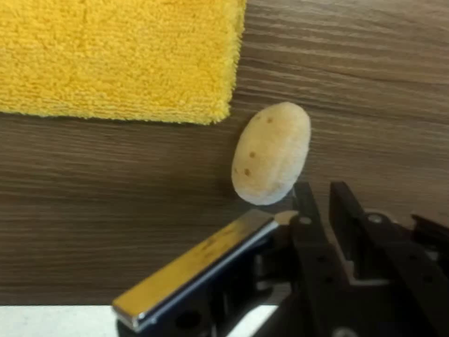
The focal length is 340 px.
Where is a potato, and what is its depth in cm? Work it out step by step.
Location: (270, 152)
Endpoints: (251, 203), (290, 102)
Size in the image = sqrt((290 - 251)^2 + (203 - 102)^2) = 108 px
Real size: about 6.3 cm
Distance = focal length * real size / size in the image = 340 * 6.3 / 108 = 19.8 cm
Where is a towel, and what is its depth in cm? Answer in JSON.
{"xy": [100, 56], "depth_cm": 17.2}
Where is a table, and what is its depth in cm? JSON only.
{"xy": [417, 75], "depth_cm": 22.0}
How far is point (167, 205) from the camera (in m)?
0.215
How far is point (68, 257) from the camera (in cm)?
21.4
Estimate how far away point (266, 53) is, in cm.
19.8
